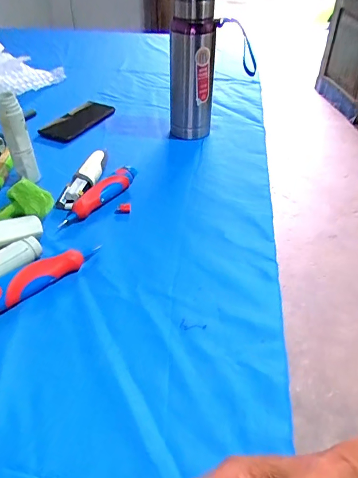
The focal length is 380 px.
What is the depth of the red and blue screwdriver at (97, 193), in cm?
57.0
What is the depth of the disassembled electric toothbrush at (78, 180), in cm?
60.0
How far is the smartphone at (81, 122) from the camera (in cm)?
77.3
